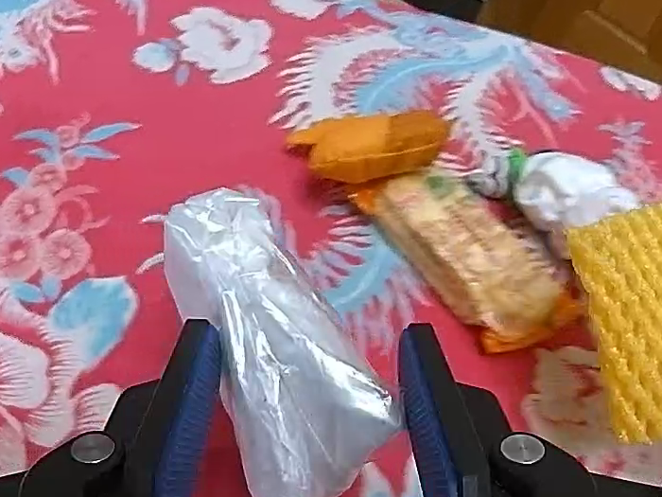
**Question:** If the biscuit packet located at (x=470, y=248) is nudged a bit to the right in the camera view, does the horizontal gap between it and the orange wrapper shrink?
**Answer:** No.

**Question:** In a horizontally flipped copy of this image, which side of the crumpled white tissue would the biscuit packet located at (x=470, y=248) be on, right or left?
**Answer:** Right.

**Question:** Taking error as where the robot ended minus where it should be, in image x increasing rightward: if it should be at the crumpled white tissue but ended at the orange wrapper, is the error positive or negative?
**Answer:** Negative.

**Question:** If you cropped rows off the bottom of the photo one at a time, which of the orange wrapper or the biscuit packet located at (x=470, y=248) would disappear first?
**Answer:** The biscuit packet.

